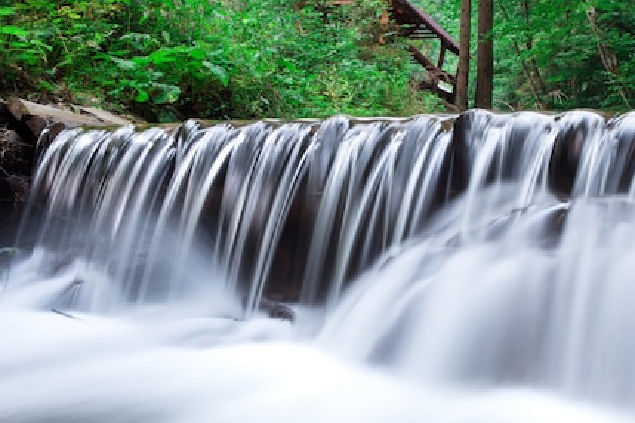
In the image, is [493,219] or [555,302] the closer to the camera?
[555,302]

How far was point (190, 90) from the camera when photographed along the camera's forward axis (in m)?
7.73

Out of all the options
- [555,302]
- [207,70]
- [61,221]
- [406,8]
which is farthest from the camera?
[406,8]

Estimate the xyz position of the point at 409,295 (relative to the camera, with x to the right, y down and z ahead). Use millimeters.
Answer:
(504, 459, 3513)

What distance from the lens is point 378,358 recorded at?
328 cm

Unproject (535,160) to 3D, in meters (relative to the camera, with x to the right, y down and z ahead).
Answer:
(1.30, -0.31, 3.80)

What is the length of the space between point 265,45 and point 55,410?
8169 millimetres

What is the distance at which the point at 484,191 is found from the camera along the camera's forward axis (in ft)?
12.8

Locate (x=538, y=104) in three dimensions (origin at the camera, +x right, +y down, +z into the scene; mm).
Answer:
(5293, -2573, 15224)

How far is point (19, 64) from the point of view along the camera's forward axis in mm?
6653

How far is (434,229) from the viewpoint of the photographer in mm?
3980

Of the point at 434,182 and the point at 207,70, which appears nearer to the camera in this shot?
the point at 434,182

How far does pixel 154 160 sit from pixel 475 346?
10.5 feet

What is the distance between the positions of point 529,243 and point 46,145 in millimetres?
4278

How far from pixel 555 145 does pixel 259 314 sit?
6.95 feet

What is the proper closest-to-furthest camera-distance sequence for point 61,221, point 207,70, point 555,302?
point 555,302
point 61,221
point 207,70

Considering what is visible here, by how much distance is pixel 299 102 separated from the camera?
918 centimetres

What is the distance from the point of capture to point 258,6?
43.5ft

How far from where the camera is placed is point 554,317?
2.98m

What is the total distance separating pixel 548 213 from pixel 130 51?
20.4 ft

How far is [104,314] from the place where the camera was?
15.1ft

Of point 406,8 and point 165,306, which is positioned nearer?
point 165,306

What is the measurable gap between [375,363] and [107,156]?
322cm
